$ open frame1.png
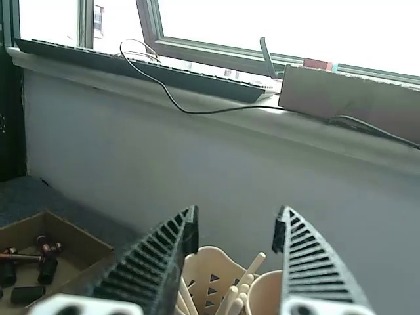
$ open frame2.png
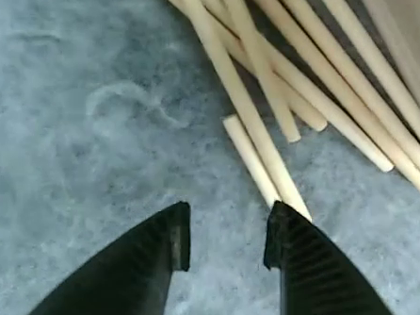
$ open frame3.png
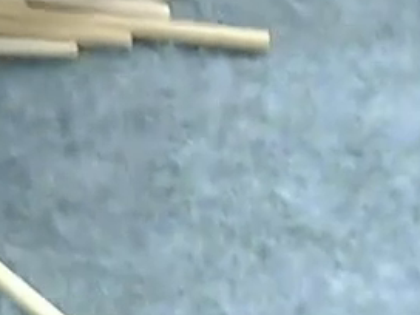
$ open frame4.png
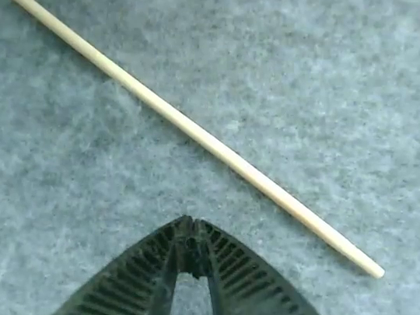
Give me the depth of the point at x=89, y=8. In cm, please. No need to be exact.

16

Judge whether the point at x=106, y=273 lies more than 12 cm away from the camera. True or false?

false

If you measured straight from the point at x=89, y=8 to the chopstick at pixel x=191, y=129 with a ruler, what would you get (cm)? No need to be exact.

7

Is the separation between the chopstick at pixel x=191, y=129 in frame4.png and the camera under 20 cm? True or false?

true

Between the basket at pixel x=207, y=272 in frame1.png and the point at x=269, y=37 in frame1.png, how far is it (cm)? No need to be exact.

65

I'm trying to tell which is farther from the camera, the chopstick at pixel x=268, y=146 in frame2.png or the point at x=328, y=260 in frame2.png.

chopstick at pixel x=268, y=146 in frame2.png

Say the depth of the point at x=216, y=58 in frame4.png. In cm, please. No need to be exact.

15

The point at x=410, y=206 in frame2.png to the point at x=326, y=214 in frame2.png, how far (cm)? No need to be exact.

3

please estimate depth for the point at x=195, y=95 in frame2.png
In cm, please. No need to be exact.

14

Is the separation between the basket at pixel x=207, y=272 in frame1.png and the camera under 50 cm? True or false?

true

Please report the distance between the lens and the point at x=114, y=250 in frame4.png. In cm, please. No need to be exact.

14

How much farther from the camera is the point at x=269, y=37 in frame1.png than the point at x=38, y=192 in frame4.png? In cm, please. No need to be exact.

61

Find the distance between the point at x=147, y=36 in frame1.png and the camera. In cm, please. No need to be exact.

87

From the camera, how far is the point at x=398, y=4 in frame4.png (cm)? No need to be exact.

15

